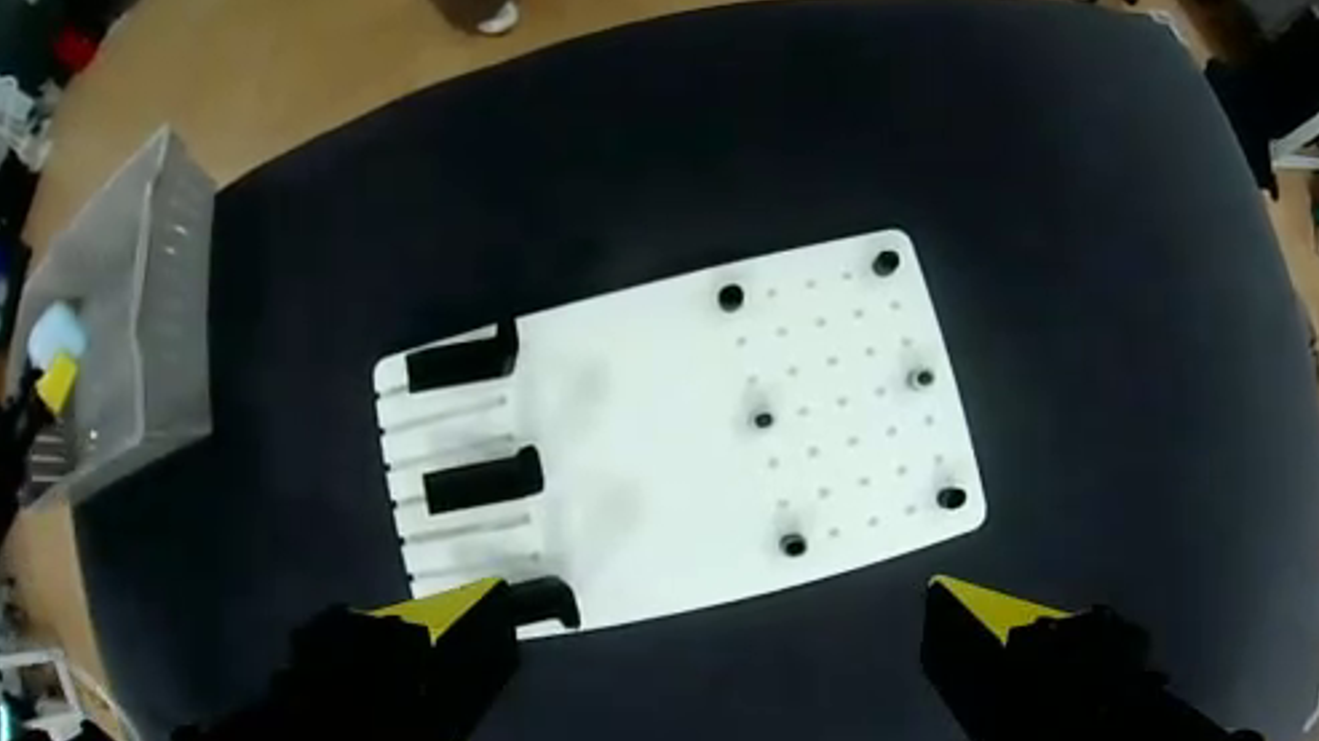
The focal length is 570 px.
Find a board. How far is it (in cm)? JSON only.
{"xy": [675, 437], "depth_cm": 26.5}
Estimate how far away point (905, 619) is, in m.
0.260
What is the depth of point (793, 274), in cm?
27.8
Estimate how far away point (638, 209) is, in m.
0.287
